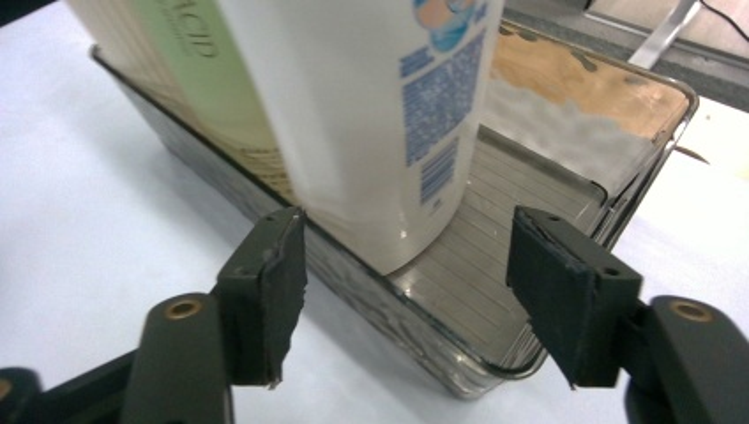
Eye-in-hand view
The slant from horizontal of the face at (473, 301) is 1°.
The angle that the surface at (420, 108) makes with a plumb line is 5°.
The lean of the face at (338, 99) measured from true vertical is 4°.
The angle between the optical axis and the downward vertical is 32°.
